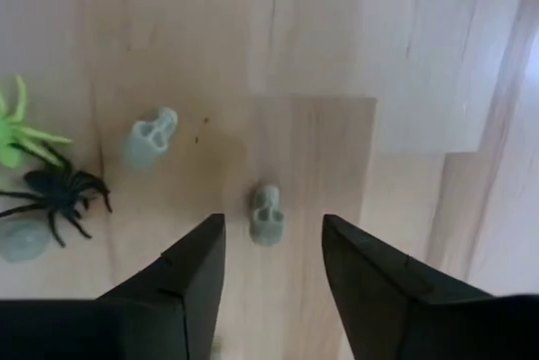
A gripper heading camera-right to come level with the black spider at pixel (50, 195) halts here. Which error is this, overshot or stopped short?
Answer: Overshot.
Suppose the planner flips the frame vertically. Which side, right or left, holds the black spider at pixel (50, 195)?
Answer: Left.
